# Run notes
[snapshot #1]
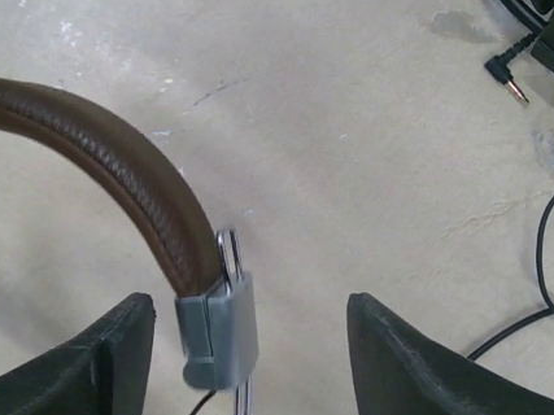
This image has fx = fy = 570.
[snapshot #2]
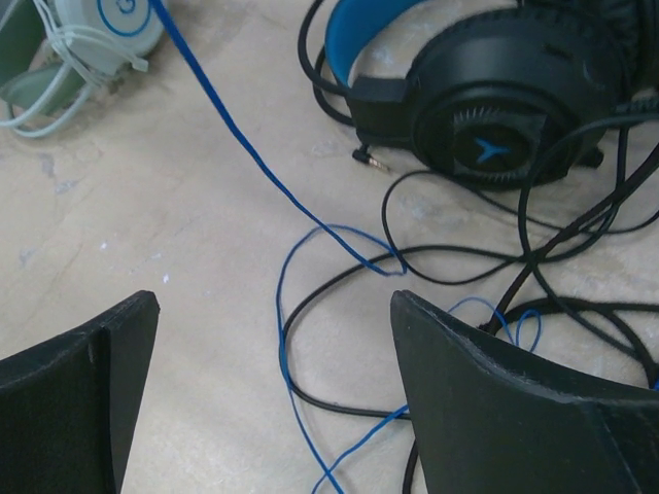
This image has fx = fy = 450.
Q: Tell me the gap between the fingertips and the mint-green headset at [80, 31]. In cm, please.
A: roughly 33.0 cm
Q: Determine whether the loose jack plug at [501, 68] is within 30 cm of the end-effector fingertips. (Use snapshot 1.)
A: yes
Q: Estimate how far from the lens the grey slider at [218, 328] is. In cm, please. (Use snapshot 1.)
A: roughly 14.2 cm
